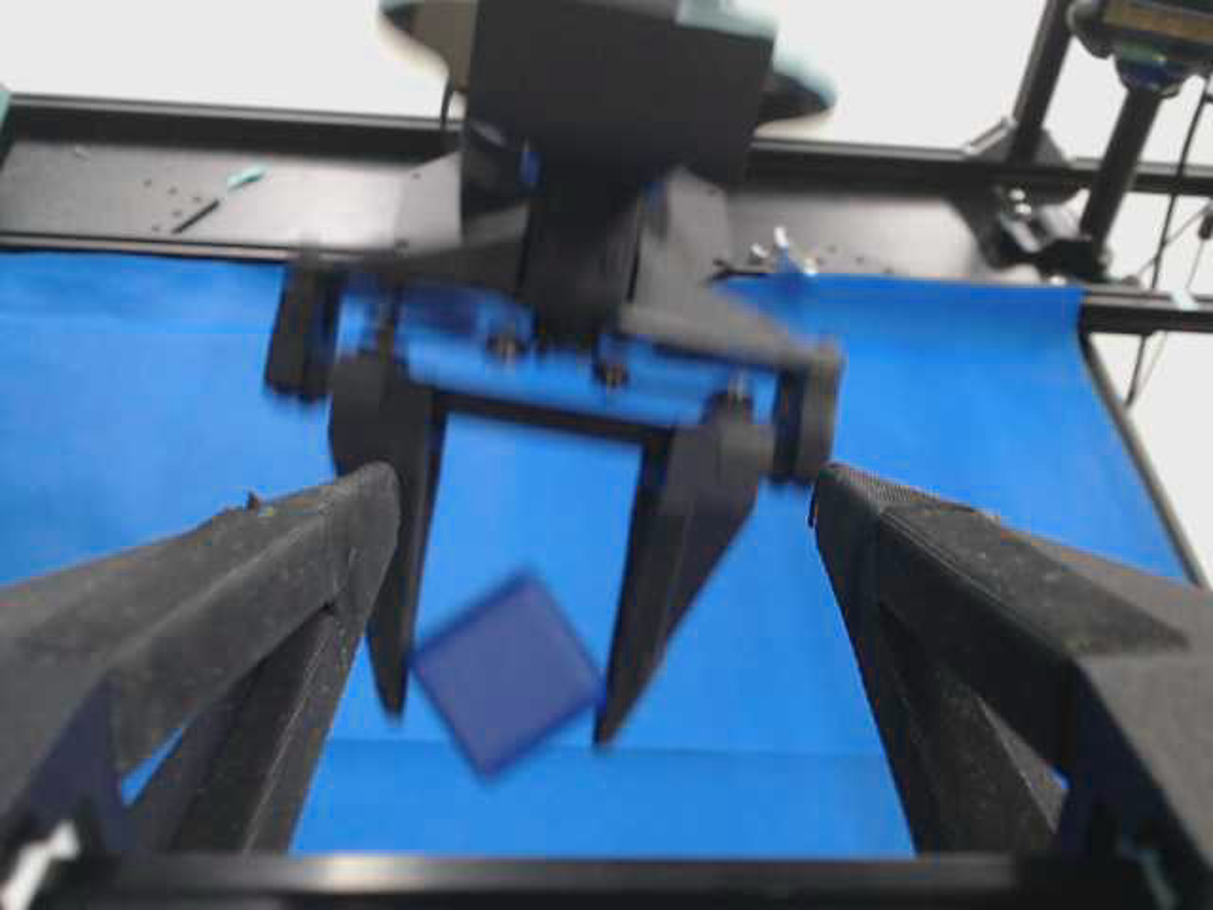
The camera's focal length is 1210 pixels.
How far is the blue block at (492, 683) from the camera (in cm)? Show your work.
Actual span ≈ 3.2 cm
Edges: (442, 717), (573, 629)
Apparent span = √((573 − 442)² + (717 − 629)²) = 158 px
Distance = focal length × actual span ÷ apparent span = 1210 × 3.2 ÷ 158 = 24.5 cm
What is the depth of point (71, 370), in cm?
60.6
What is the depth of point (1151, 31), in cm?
43.7
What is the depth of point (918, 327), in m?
0.667
